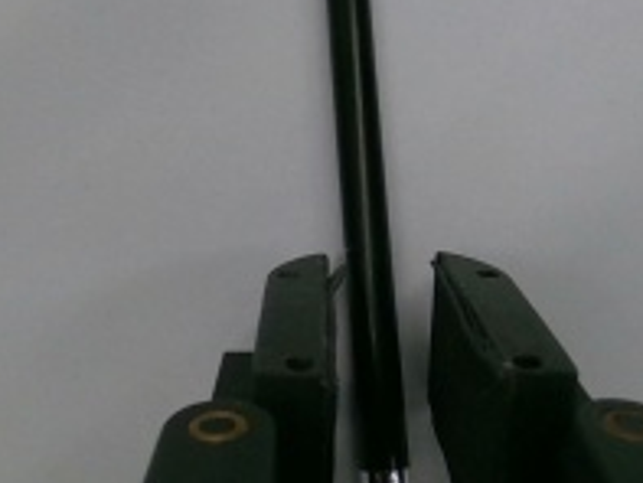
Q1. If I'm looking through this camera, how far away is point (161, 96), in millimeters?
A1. 119 millimeters

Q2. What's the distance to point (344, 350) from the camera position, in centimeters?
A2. 9.7 centimeters

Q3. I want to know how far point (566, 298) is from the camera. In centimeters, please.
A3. 11.3 centimeters

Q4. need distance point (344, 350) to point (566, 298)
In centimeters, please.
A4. 4.0 centimeters

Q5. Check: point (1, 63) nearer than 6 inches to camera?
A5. Yes

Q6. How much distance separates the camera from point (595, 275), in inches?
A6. 4.5 inches

